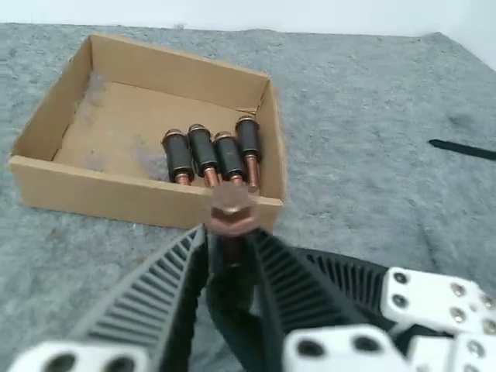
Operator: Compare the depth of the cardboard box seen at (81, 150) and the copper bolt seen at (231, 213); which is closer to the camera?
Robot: The copper bolt
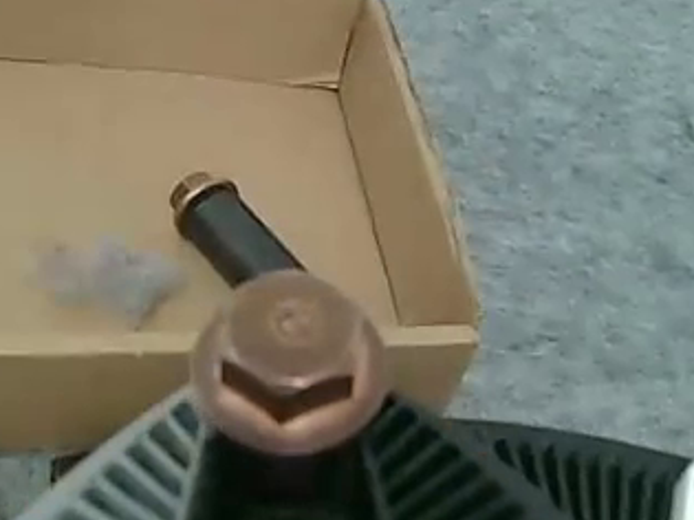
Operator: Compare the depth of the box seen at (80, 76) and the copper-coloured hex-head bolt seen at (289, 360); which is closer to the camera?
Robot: The copper-coloured hex-head bolt
